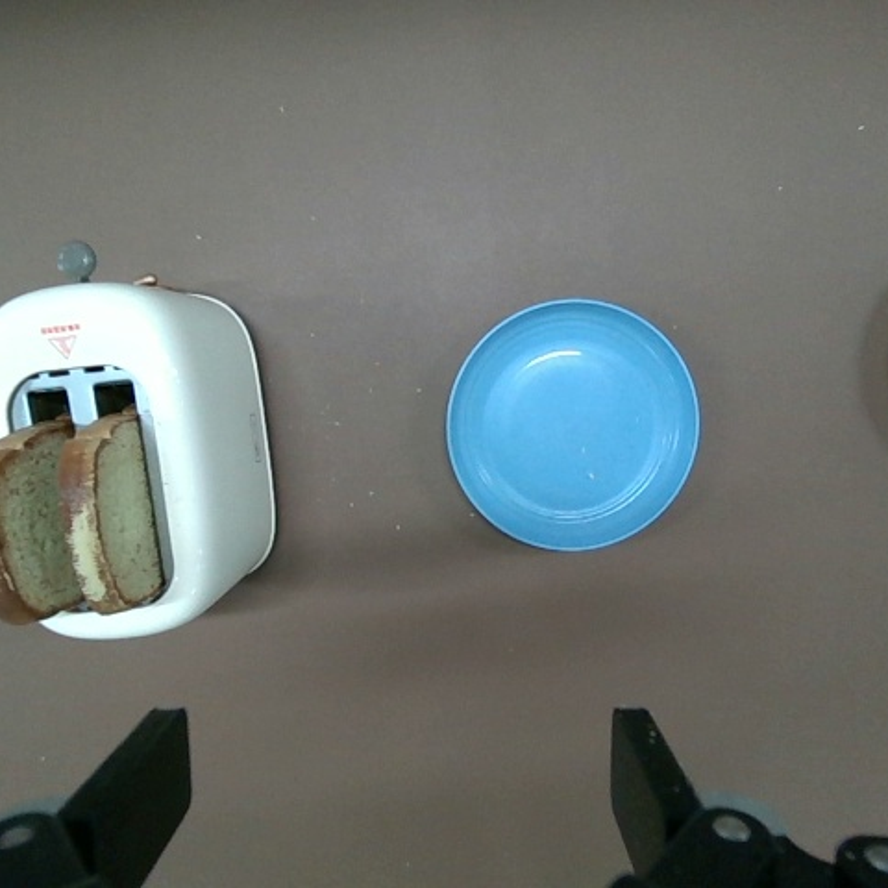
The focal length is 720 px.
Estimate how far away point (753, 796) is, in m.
0.62
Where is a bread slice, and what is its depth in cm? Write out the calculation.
Location: (8, 494)
Edge pixels: (13, 432), (24, 623)
Apparent span = sqrt((24 - 13)^2 + (623 - 432)^2) = 191 px
Real span: about 10.5 cm
Depth = focal length * real span / apparent span = 720 * 10.5 / 191 = 39.6 cm
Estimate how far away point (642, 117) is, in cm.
55.7
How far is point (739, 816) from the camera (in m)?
0.10
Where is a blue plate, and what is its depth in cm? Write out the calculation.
Location: (572, 417)
Edge pixels: (448, 425), (698, 425)
Apparent span = 698 - 448 = 250 px
Real span: about 19.7 cm
Depth = focal length * real span / apparent span = 720 * 19.7 / 250 = 56.7 cm
